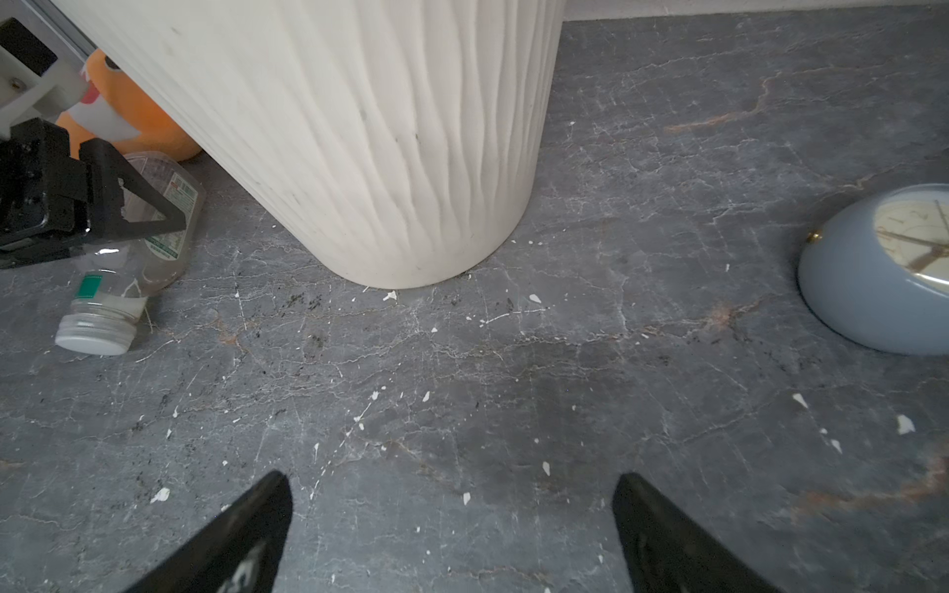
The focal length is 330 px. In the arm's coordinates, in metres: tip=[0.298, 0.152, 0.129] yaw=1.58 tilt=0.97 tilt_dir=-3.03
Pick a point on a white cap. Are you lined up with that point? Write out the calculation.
White cap: at (90, 334)
Going straight down, the gripper lands at: (479, 486)
Gap right in the image ≈ -0.289 m
Gap up in the image ≈ 0.098 m
Image right, in the arm's axes = (cos(yaw), sin(yaw)) = (cos(1.58), sin(1.58)) = (-0.009, 1.000)
Image up, in the arm's axes = (-sin(yaw), cos(yaw)) = (-1.000, -0.009)
Move = gap right × image right + gap up × image up = -0.289 × (-0.009, 1.000) + 0.098 × (-1.000, -0.009) = (-0.095, -0.290) m
New position = tip + move = (0.298, 0.152) + (-0.095, -0.290) = (0.203, -0.138) m
Distance to move = √((-0.095)² + (-0.290)²) = 0.305 m
Lined up (within 0.02 m)? 0.305 ≥ 0.02, so no
